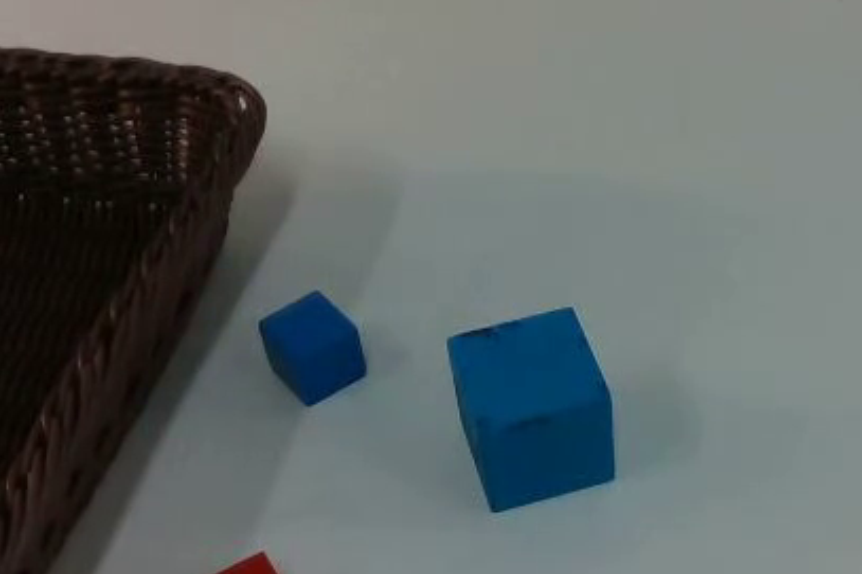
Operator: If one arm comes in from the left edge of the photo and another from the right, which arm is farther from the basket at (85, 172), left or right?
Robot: right
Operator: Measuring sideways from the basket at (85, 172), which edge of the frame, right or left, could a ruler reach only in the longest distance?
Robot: right
